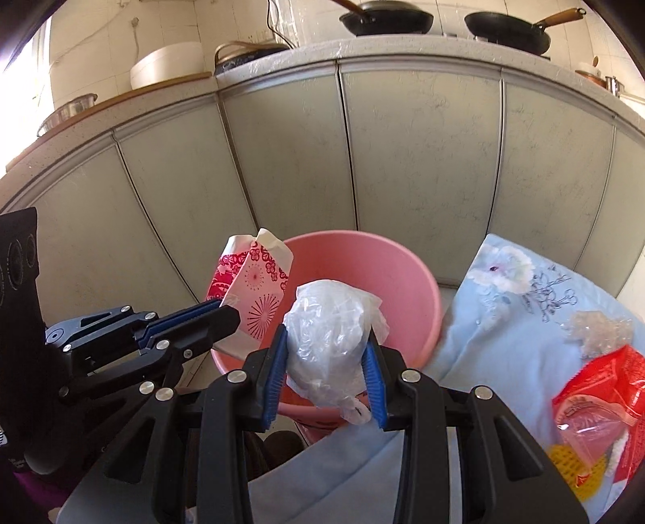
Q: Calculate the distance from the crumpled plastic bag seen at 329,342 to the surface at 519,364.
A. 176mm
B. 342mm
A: A
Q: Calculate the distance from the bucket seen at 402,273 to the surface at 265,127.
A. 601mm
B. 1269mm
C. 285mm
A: A
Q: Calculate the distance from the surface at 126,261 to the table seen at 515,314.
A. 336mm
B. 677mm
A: B
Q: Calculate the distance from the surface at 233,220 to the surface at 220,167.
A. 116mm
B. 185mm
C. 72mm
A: B
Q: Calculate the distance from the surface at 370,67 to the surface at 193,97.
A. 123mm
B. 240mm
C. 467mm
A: C
